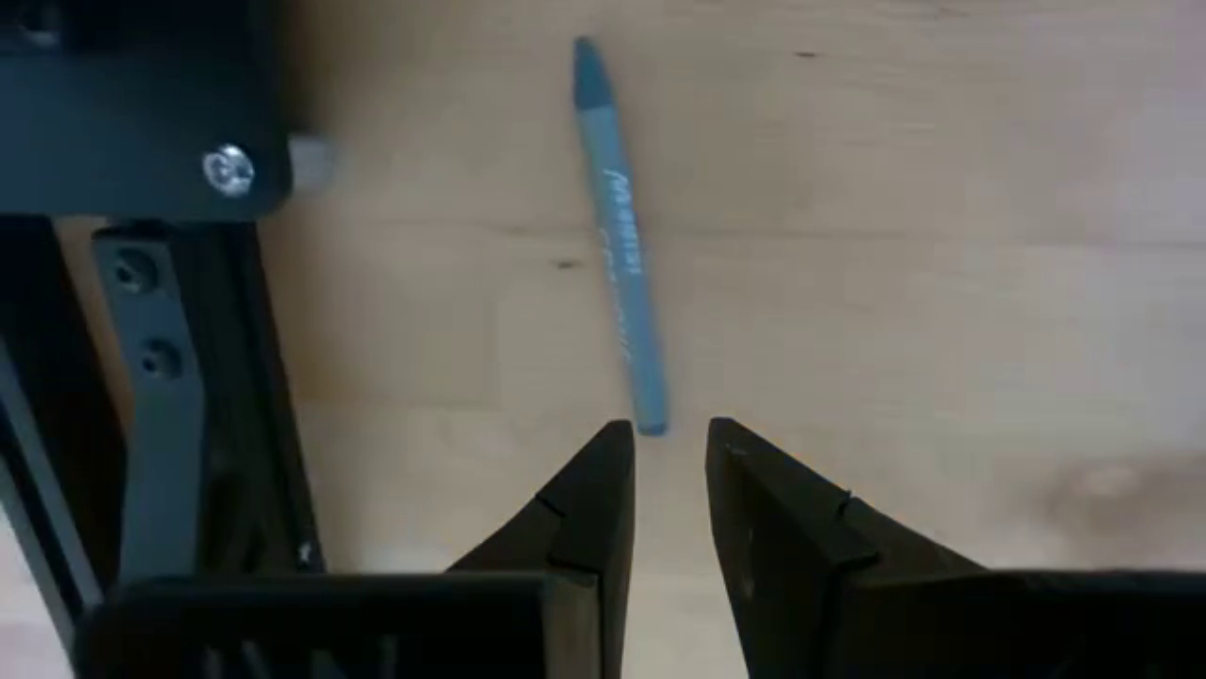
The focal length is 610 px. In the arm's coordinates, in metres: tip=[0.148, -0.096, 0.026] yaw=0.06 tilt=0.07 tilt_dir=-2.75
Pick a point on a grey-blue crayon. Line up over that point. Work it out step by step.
Grey-blue crayon: at (592, 87)
Spot straight below the gripper: (661, 365)
Offset right in the image ≈ -0.015 m
Offset up in the image ≈ 0.061 m
Image right, in the arm's axes = (cos(yaw), sin(yaw)) = (cos(0.06), sin(0.06)) = (0.998, 0.060)
Image up, in the arm's axes = (-sin(yaw), cos(yaw)) = (-0.060, 0.998)
Move = offset right × image right + offset up × image up = -0.015 × (0.998, 0.060) + 0.061 × (-0.060, 0.998) = (-0.019, 0.060) m
Target = tip + move = (0.148, -0.096) + (-0.019, 0.060) = (0.129, -0.036) m
Length of the move = √((-0.019)² + 0.060²) = 0.063 m
Lined up before the move (within 0.02 m)? 0.063 ≥ 0.02, so no
